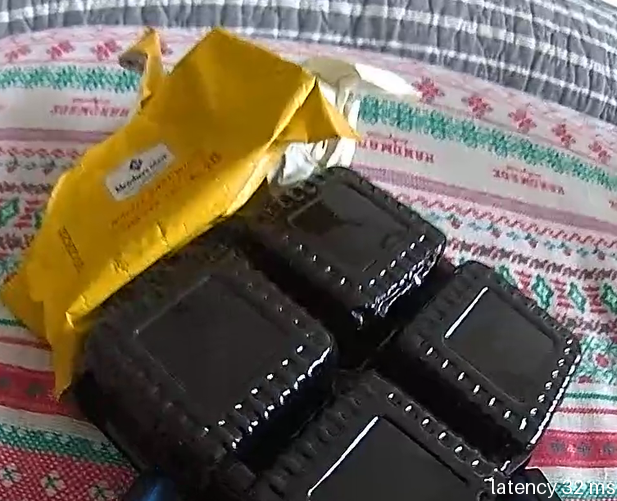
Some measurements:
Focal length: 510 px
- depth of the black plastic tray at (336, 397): 0.105 meters
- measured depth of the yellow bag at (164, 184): 0.134 meters
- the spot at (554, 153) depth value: 0.246 meters
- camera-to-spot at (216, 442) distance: 0.092 meters
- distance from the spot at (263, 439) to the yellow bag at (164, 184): 0.074 meters
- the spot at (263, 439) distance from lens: 0.099 meters
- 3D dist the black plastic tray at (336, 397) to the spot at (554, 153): 0.208 meters
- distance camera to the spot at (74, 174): 0.144 meters
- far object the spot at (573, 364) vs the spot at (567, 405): The spot at (567, 405)
